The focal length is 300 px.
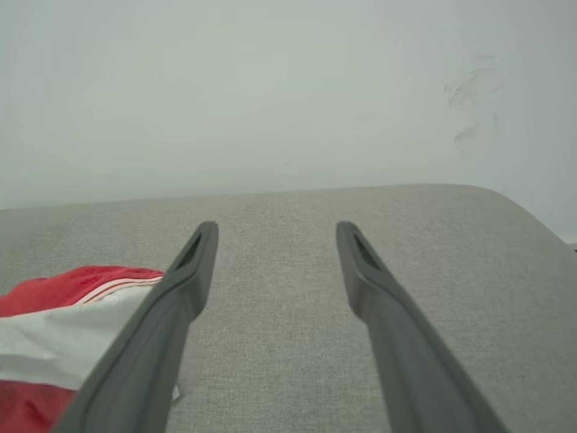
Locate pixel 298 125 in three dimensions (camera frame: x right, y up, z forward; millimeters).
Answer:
(20, 187, 604)

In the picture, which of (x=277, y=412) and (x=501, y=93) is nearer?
(x=277, y=412)

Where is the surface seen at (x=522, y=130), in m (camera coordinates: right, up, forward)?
(0.477, 0.175, 0.608)

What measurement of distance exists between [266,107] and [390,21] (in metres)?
0.265

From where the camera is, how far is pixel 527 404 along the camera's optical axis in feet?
0.680

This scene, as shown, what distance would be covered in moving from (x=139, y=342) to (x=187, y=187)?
656 mm

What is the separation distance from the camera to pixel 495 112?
58.8 centimetres

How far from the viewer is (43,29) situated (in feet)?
1.673

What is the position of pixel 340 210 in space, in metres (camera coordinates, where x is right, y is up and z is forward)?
(0.073, 0.009, 0.420)

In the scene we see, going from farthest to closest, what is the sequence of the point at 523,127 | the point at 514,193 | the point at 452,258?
the point at 514,193 > the point at 523,127 > the point at 452,258

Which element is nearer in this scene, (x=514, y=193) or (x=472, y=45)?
(x=472, y=45)

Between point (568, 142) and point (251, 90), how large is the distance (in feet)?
2.200

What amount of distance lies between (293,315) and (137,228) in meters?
0.270

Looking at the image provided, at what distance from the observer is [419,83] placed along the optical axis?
56.1 cm

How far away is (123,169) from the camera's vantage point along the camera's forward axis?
0.659m

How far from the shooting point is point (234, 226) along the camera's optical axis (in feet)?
1.308

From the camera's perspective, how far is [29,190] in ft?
2.273

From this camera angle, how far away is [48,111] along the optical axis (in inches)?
23.17

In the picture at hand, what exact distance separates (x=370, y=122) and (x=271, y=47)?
0.239 metres

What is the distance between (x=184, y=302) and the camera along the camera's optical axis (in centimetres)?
7.7

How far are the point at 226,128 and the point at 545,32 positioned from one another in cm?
61.4

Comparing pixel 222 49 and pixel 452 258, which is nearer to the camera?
pixel 452 258

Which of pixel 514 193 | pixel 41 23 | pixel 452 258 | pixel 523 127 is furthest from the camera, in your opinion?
pixel 514 193
